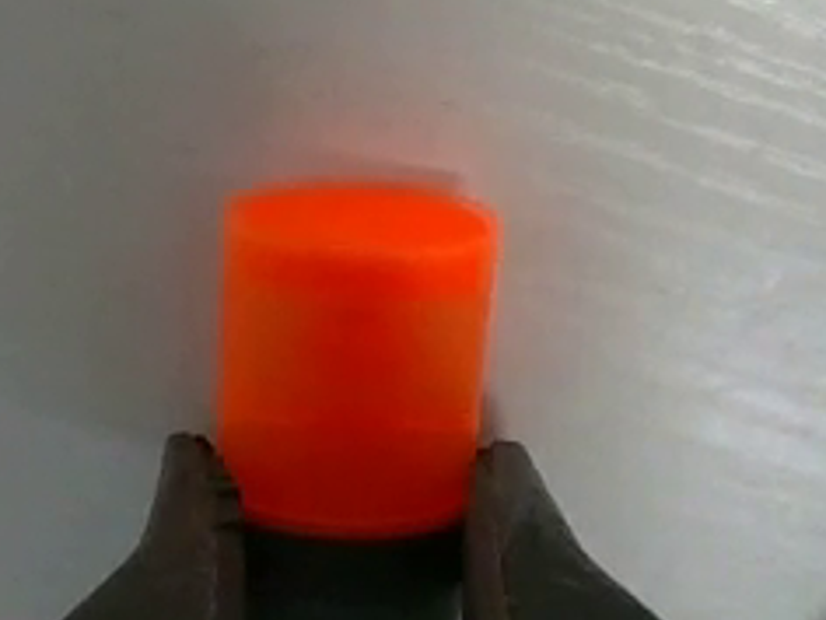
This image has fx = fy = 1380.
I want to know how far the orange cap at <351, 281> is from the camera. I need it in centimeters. 12
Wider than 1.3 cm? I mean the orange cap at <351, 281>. Yes
